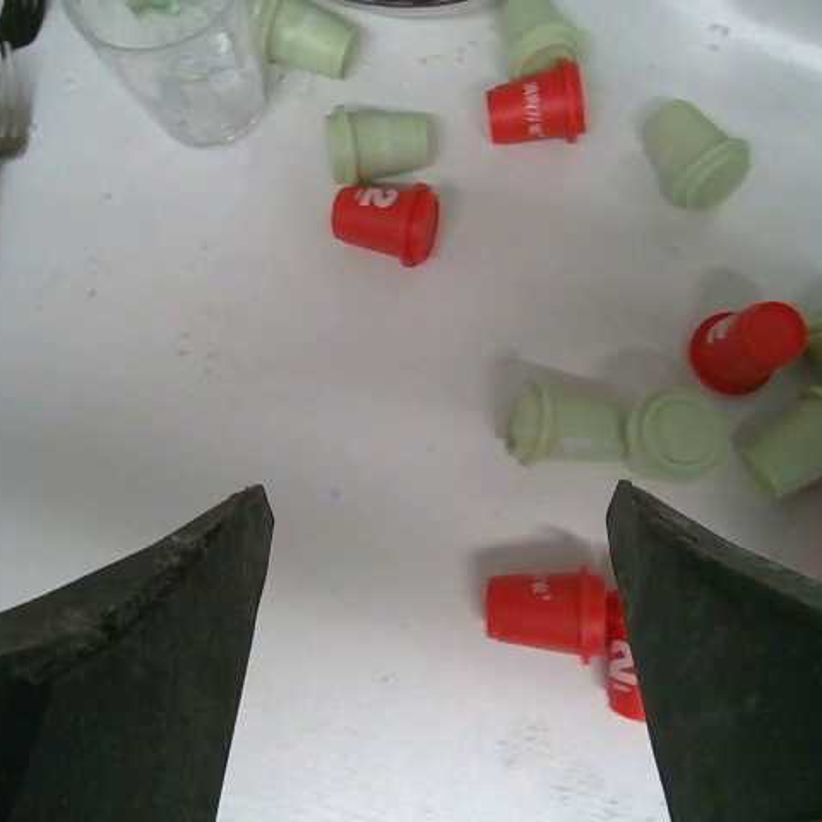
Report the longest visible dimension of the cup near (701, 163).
5.1 cm
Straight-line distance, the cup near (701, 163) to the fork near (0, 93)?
33.8 cm
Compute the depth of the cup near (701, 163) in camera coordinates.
28.3 cm
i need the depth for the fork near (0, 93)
33.5 cm
